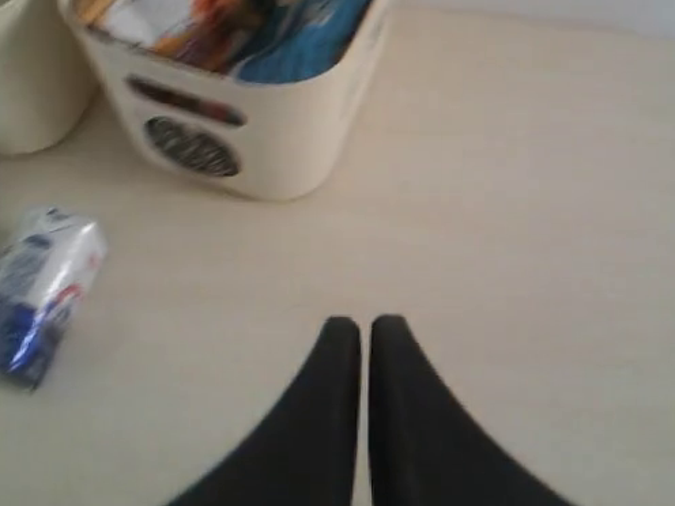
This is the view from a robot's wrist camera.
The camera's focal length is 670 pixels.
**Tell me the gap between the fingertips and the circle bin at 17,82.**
15.7 inches

